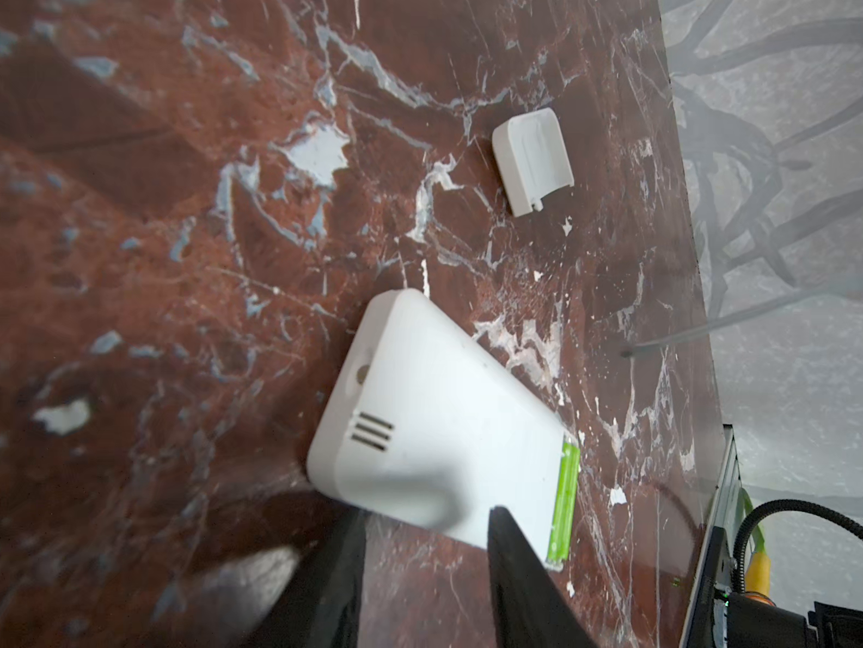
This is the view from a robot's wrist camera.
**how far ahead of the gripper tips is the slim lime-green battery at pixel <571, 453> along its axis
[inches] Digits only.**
1.9

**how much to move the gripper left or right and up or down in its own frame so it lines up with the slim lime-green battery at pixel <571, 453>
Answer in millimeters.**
right by 61 and down by 26

